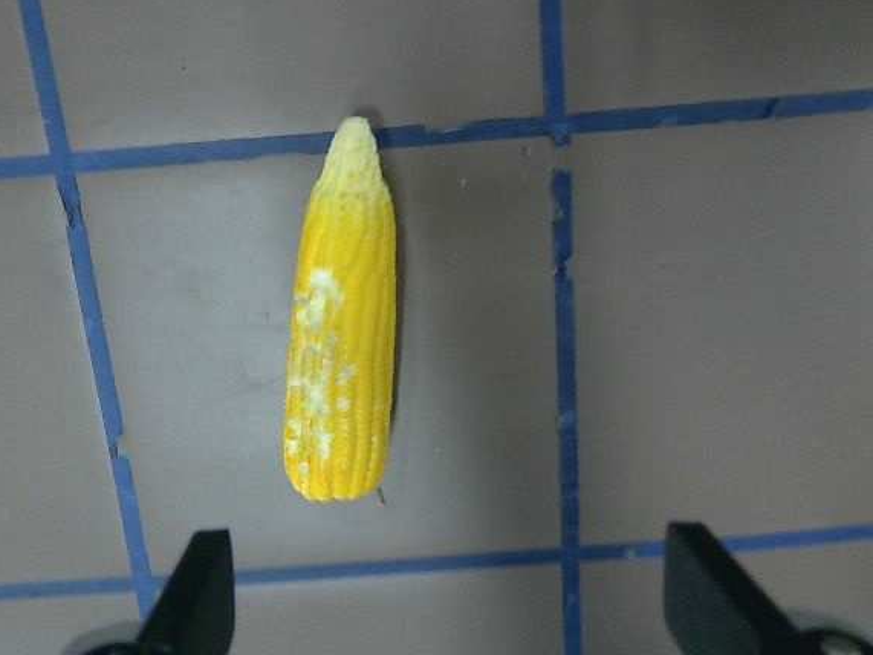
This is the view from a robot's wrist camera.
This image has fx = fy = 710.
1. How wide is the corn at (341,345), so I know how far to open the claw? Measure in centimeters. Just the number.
4.7
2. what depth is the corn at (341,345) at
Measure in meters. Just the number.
0.319
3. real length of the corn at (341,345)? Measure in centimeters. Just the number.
18.0
